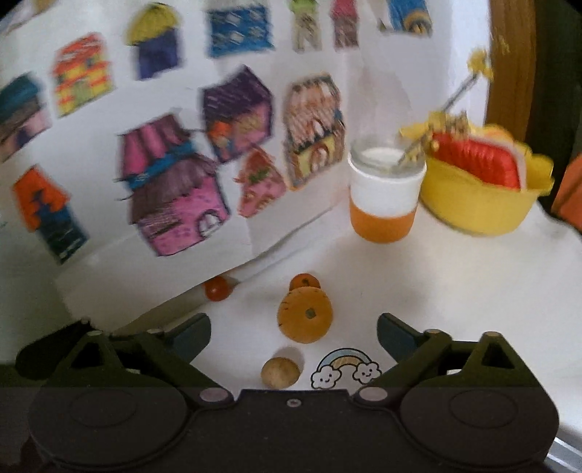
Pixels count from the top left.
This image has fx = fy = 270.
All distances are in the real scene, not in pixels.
<question>Kindly provide the distance between the point at (299, 83) and the point at (303, 308). A rough figure will do.</question>
<answer>19 centimetres.</answer>
<question>I'm trying to tell which is farther from the camera, the point at (119, 73) or the point at (170, 391).</question>
<answer>The point at (119, 73).</answer>
<question>quick check: the point at (303, 308) or the point at (414, 295) closer to cam?</question>
<answer>The point at (303, 308).</answer>
<question>Depth of the point at (493, 223) from the viewer? A rough figure will do.</question>
<answer>25 centimetres.</answer>
